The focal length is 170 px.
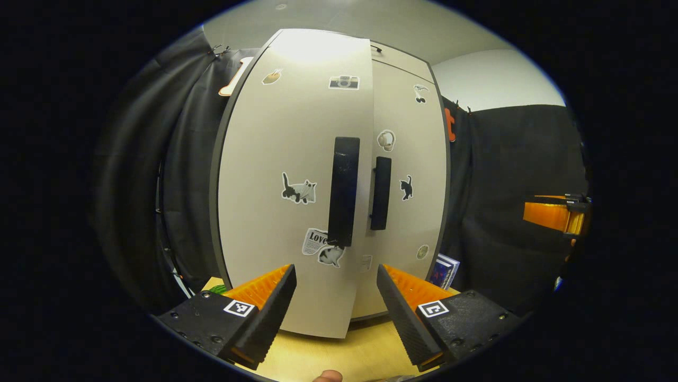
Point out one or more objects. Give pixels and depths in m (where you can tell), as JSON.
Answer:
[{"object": "newspaper sticker", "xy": [316, 239], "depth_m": 0.247}, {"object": "table", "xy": [339, 353]}]

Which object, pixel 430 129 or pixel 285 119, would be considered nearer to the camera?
pixel 285 119

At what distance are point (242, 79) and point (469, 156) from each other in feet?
3.361

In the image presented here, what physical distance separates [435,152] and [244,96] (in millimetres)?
422

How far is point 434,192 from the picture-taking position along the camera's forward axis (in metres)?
0.342

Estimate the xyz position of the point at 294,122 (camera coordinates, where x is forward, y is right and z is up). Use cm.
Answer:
(23.5, -6.7, 12.7)

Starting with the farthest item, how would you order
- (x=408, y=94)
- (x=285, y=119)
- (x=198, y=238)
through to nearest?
(x=198, y=238) → (x=408, y=94) → (x=285, y=119)

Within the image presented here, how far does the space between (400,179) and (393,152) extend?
0.060 metres

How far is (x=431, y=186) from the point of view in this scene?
13.32 inches

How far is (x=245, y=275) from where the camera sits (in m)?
0.249

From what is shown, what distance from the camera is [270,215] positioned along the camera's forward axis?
0.246 metres

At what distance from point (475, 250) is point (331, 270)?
0.919 meters

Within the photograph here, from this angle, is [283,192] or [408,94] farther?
[408,94]

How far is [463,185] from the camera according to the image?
702mm

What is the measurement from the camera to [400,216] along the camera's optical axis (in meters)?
0.318

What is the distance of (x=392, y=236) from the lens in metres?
0.319

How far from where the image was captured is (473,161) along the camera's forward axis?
689 mm

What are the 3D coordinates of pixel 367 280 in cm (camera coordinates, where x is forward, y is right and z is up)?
(31.8, 6.4, -21.1)
